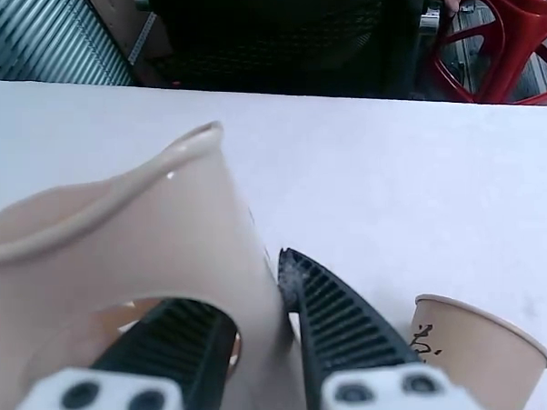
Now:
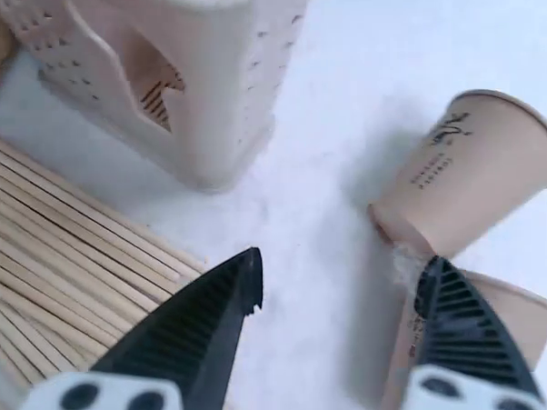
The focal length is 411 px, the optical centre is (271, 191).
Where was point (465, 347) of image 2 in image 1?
on the gripper
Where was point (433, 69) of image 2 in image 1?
[394, 239]
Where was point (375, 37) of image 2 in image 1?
[332, 228]
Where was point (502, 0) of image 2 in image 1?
[434, 150]
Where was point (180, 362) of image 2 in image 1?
on the gripper
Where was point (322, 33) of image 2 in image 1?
[284, 242]
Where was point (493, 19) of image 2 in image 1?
[433, 170]
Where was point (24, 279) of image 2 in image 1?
out of view
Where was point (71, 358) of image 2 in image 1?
out of view
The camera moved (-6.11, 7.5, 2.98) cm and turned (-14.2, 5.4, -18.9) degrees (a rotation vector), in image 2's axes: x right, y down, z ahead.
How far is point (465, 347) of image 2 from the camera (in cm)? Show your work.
Match in image 1: it moves with the camera, so can't triangulate
Estimated depth ≈ 8.7 cm
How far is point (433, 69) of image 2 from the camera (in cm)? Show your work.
Match in image 1: (394, 239)
Lens distortion: small
Without the rotation = (394, 239) rotated by (14.2, -5.4, 18.9) degrees = (348, 168)
Shift in y = 168 - 69 = 99 px
Pixels from centre = 168 - 191 = -23 px
Depth = (focal length × move down - pixels from centre × move ahead) / shift = (411 × 7.5 - (-23) × 2.98) / 99 = (3082.5 - (-68.54)) / 99 = 3151.04 / 99 = 31.8 cm
